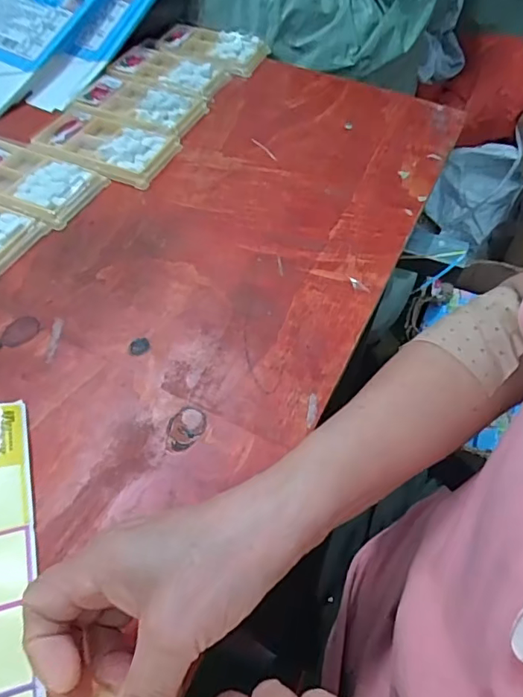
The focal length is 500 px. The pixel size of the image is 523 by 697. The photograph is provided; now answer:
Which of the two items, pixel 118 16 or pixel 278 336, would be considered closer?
pixel 278 336

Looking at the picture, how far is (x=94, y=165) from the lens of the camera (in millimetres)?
481

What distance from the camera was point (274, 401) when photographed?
1.159ft

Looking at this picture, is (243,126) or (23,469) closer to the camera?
(23,469)

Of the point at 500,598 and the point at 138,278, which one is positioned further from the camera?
the point at 138,278

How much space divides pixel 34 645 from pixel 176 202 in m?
0.37

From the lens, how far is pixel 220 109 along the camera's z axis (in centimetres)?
55.9

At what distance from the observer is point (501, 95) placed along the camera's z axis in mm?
937

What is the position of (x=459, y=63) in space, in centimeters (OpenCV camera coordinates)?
(40.2, -57.9, 101.9)

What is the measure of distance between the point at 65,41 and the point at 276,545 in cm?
60.6

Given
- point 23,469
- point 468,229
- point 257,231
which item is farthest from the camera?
point 468,229

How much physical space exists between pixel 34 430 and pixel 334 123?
1.455ft

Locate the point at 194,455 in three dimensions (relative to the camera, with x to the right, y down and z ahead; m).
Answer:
(-0.044, 0.070, 0.327)

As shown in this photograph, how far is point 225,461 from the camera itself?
325mm

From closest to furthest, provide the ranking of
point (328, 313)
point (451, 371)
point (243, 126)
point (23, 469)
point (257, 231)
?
1. point (451, 371)
2. point (23, 469)
3. point (328, 313)
4. point (257, 231)
5. point (243, 126)

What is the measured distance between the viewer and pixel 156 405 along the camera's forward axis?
346 millimetres

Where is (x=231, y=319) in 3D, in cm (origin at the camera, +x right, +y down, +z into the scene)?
(-2.4, -2.3, 39.3)

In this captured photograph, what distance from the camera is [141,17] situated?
0.61m

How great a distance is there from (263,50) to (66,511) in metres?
0.59

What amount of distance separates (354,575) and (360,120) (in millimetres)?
474

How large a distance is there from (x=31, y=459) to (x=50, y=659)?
0.14 metres

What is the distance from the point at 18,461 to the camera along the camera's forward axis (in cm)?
31.2

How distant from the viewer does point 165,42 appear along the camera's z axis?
0.62 metres
